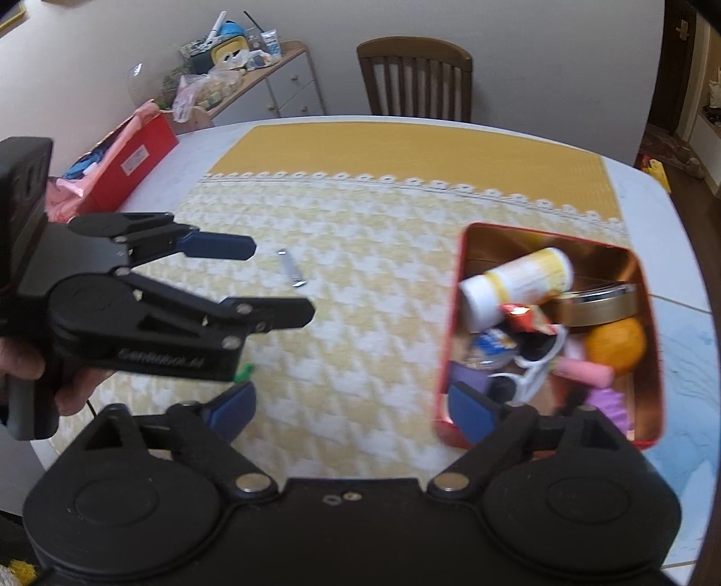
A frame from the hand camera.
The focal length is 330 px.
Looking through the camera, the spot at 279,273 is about 14.5 inches away.
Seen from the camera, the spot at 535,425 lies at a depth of 3.1 inches.
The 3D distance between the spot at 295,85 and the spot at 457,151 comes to 33.5 inches.
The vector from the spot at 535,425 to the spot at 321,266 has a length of 12.0 inches.
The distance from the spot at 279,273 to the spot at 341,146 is 10.2 inches.
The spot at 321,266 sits 14.2 inches from the camera.
